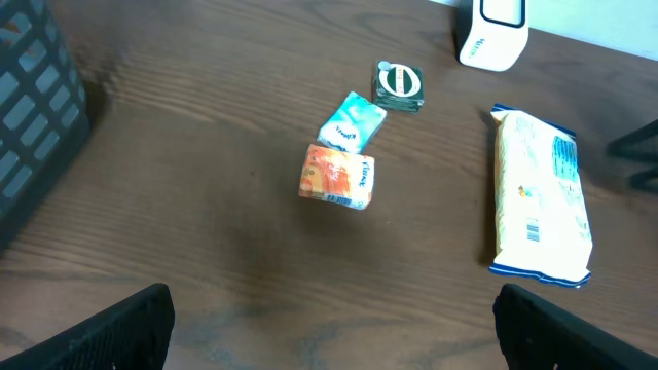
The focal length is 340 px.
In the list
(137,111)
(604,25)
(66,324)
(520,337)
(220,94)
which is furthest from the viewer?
(604,25)

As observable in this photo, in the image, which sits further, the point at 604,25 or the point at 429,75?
the point at 604,25

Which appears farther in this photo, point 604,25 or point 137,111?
point 604,25

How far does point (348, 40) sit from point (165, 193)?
32.9cm

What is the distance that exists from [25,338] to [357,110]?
0.363m

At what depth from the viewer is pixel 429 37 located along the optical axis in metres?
0.525

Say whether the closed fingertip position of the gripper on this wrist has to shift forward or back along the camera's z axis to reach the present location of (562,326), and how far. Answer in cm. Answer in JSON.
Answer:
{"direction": "back", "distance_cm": 2.6}

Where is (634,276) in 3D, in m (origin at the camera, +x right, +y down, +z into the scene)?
(0.360, 0.108, 0.393)

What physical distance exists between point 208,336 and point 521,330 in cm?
26.9

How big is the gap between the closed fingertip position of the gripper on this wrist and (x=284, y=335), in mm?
225

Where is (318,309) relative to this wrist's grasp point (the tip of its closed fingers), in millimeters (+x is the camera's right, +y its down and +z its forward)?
(-12, 81, 214)

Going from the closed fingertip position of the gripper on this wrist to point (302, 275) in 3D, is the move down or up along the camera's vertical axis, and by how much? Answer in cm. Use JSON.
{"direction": "down", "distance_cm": 5.3}

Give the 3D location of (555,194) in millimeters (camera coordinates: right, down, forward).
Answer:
(256, 10, 379)

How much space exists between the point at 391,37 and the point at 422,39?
0.052 meters

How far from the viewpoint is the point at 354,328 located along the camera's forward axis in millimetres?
308

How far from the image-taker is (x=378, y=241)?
0.352 m

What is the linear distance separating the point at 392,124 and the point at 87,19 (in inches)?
15.87

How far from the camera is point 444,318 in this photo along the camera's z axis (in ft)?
1.077

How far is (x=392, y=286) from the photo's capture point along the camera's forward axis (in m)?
0.332

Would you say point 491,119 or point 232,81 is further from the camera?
point 491,119

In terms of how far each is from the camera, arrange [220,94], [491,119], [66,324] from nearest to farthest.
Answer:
[66,324]
[220,94]
[491,119]

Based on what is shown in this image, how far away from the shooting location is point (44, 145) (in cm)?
27.5

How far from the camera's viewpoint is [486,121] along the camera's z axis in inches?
18.25

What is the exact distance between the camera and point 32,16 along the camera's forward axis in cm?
22.5

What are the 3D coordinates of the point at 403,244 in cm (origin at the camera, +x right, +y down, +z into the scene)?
(7.6, 6.2, 35.6)

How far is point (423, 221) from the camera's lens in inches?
14.67

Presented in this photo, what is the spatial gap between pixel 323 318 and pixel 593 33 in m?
0.686
